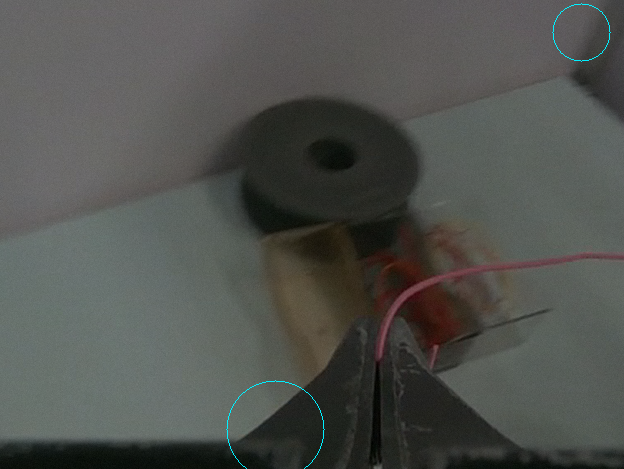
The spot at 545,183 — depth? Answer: roughly 0.82 m
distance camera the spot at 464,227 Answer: roughly 0.70 m
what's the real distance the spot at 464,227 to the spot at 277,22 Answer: roughly 0.29 m
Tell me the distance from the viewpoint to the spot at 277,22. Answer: roughly 0.68 m
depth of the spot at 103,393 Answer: roughly 0.58 m
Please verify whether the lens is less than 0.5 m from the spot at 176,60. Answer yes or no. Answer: no
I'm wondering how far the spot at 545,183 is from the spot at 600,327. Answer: roughly 0.23 m
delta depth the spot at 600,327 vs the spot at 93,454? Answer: roughly 0.64 m
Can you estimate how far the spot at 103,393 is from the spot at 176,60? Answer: roughly 0.32 m
